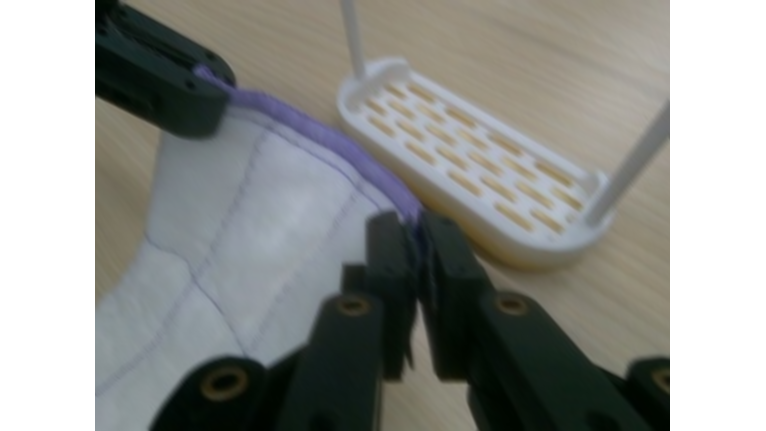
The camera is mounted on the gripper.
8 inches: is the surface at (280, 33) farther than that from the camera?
yep
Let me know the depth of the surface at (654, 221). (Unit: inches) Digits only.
8.2
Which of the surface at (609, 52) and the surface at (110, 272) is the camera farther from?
surface at (609, 52)
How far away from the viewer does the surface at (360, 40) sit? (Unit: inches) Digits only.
8.6
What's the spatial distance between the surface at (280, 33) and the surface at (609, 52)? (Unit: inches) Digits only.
9.6
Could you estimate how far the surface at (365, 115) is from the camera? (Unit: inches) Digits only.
9.5
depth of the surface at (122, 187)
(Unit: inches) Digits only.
9.4
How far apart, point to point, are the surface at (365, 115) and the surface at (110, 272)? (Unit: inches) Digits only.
6.7
